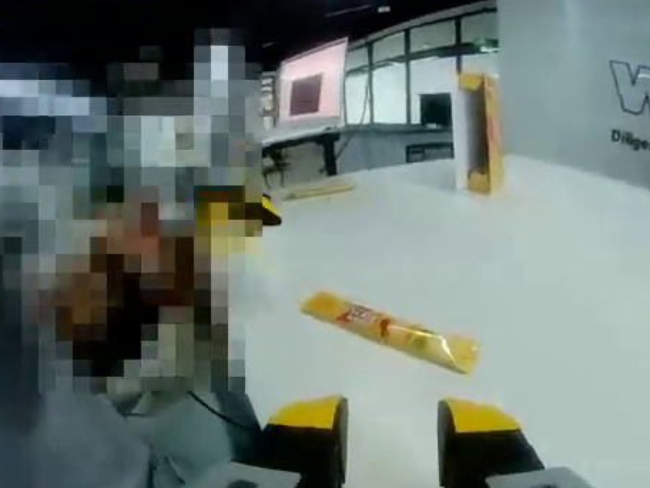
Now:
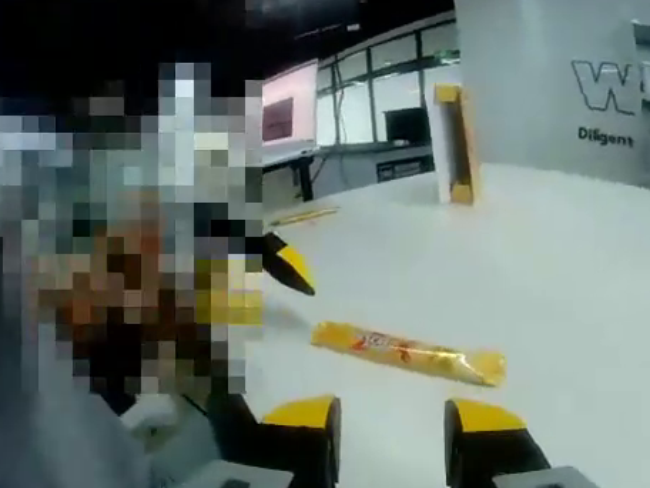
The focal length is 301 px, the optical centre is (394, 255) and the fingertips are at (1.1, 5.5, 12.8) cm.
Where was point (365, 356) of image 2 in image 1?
[347, 327]
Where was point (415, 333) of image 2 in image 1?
[401, 311]
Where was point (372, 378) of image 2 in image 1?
[352, 352]
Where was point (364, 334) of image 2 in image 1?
[350, 307]
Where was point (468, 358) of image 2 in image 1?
[448, 343]
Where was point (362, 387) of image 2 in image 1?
[339, 356]
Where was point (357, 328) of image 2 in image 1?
[345, 301]
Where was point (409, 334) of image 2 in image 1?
[394, 313]
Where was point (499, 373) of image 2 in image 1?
[469, 358]
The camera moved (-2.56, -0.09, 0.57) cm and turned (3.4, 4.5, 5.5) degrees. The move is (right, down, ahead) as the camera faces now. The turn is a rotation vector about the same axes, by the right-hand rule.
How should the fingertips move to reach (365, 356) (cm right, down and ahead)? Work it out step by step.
In image 1: (347, 327)
Lens distortion: small
Without the rotation = (347, 327) rotated by (-3.4, -4.5, -5.5) degrees = (330, 353)
Shift in x = 330 - 365 = -35 px
Pixels from centre = 330 - 394 = -64 px
Depth = (focal length · move right - pixels from centre · move ahead) / shift = (301 · (-2.56) - (-64) · 0.57) / (-35) = (-770.56 - (-36.48)) / (-35) = -734.08 / (-35) = 21.0 cm
Right of the camera ≈ -2.1 cm
Down from the camera ≈ 7.3 cm
Offset = (right, down, depth) - fingertips = (-2.1, 7.3, 21.0) - (1.1, 5.5, 12.8) = (-3.2, 1.8, 8.2) cm
Would closing now pinch that exact spot? no
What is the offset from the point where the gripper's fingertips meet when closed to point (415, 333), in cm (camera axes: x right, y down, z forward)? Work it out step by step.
In image 1: (401, 311)
Lens distortion: small
Without the rotation = (401, 311) rotated by (-3.4, -4.5, -5.5) degrees = (384, 330)
Shift in x = 384 - 415 = -31 px
Pixels from centre = 384 - 394 = -10 px
Depth = (focal length · move right - pixels from centre · move ahead) / shift = (301 · (-2.56) - (-10) · 0.57) / (-31) = (-770.56 - (-5.7)) / (-31) = -764.86 / (-31) = 24.7 cm
Right of the camera = (x - centre x) · depth / focal length = (415 - 394) · 24.7 / 301 = 1.7 cm
Down from the camera = (y - centre y) · depth / focal length = (333 - 255) · 24.7 / 301 = 6.4 cm
Offset = (right, down, depth) - fingertips = (1.7, 6.4, 24.7) - (1.1, 5.5, 12.8) = (0.6, 0.9, 11.9) cm
Would closing now pinch that exact spot? no
